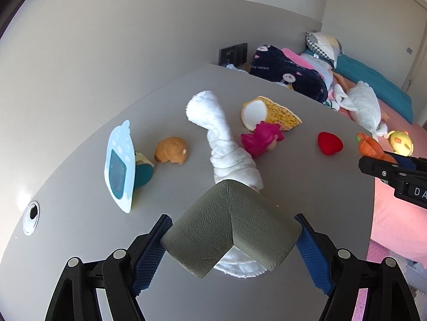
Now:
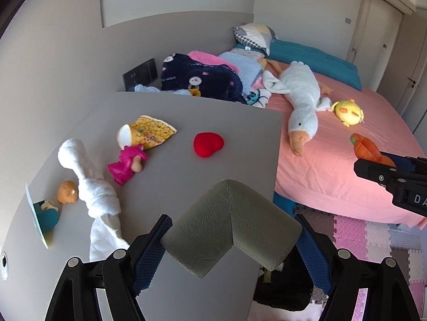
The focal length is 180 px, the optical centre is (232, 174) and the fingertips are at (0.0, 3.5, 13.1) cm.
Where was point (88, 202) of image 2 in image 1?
[225, 168]
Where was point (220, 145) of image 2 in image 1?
[340, 148]
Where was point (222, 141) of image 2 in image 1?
[342, 145]
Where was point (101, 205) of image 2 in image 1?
[248, 176]
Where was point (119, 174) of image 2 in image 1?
[253, 148]
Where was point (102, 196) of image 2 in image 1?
[248, 165]
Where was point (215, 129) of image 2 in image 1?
[334, 132]
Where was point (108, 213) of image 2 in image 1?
[254, 186]
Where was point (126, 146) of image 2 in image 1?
[262, 121]
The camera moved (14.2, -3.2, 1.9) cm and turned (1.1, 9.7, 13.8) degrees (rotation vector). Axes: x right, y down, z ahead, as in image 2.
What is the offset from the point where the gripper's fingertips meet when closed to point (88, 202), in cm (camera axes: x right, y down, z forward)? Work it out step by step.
Match in image 1: (225, 168)
Lens distortion: too large to triangulate
Depth by eye ≈ 17.0 cm
Right of the camera ≈ -18.1 cm
Down from the camera ≈ 3.5 cm
Offset = (right, down, depth) - fingertips = (-18.1, 3.5, 17.0) - (0.0, 3.5, 13.1) = (-18.1, 0.0, 3.9) cm
Between the fingers? no
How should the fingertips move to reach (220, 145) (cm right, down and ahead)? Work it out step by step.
Match in image 1: (340, 148)
Lens distortion: too large to triangulate
Depth by eye ≈ 27.9 cm
Right of the camera = (x - centre x) · depth / focal length = (220 - 232) · 27.9 / 180 = -1.9 cm
Down from the camera = (y - centre y) · depth / focal length = (145 - 174) · 27.9 / 180 = -4.5 cm
Offset = (right, down, depth) - fingertips = (-1.9, -4.5, 27.9) - (0.0, 3.5, 13.1) = (-1.9, -8.0, 14.8) cm
Between the fingers? no
